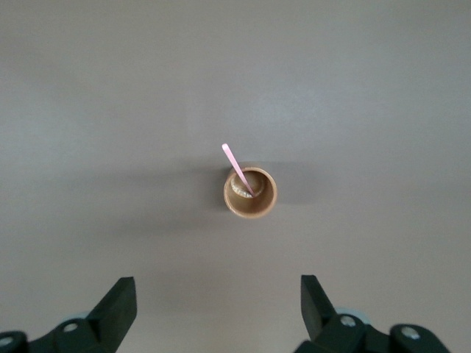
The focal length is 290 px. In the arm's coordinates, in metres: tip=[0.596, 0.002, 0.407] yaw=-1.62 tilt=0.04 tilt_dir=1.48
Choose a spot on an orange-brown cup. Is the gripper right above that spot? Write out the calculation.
Orange-brown cup: pixel (247, 206)
Where the gripper would land: (237, 185)
Offset right in the picture ~ 0.020 m
Offset up in the picture ~ -0.031 m
Picture right, in the arm's axes = (cos(yaw), sin(yaw)) = (cos(-1.62), sin(-1.62)) = (-0.049, -0.999)
Picture up, in the arm's axes = (-sin(yaw), cos(yaw)) = (0.999, -0.049)
Move = offset right * picture right + offset up * picture up = 0.020 * (-0.049, -0.999) + (-0.031) * (0.999, -0.049) = (-0.032, -0.018) m
Goal = tip + move = (0.596, 0.002) + (-0.032, -0.018) = (0.564, -0.016) m
Distance to move = sqrt((-0.032)**2 + (-0.018)**2) = 0.037 m
Lined up (within 0.02 m)? 0.037 >= 0.02, so no
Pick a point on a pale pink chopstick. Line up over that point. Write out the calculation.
Pale pink chopstick: pixel (226, 148)
Where the gripper would land: (237, 185)
Offset right in the picture ~ -0.015 m
Offset up in the picture ~ 0.071 m
Picture right, in the arm's axes = (cos(yaw), sin(yaw)) = (cos(-1.62), sin(-1.62)) = (-0.049, -0.999)
Picture up, in the arm's axes = (-sin(yaw), cos(yaw)) = (0.999, -0.049)
Move = offset right * picture right + offset up * picture up = -0.015 * (-0.049, -0.999) + 0.071 * (0.999, -0.049) = (0.072, 0.012) m
Goal = tip + move = (0.596, 0.002) + (0.072, 0.012) = (0.668, 0.014) m
Distance to move = sqrt(0.072**2 + 0.012**2) = 0.073 m
Lined up to begin with (within 0.02 m)? 0.073 >= 0.02, so no
